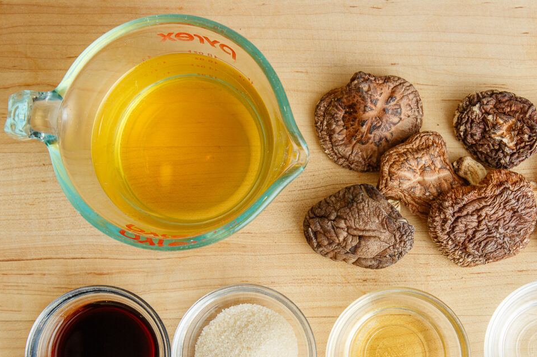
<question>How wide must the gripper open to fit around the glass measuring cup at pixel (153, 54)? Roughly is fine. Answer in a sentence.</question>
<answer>That'd be about 5 in.</answer>
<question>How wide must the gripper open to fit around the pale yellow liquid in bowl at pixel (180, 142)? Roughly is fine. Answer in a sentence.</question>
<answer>That'd be about 4 in.</answer>
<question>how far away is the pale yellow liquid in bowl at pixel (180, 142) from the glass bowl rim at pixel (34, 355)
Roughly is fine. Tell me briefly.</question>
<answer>Best guess: 5 in.</answer>
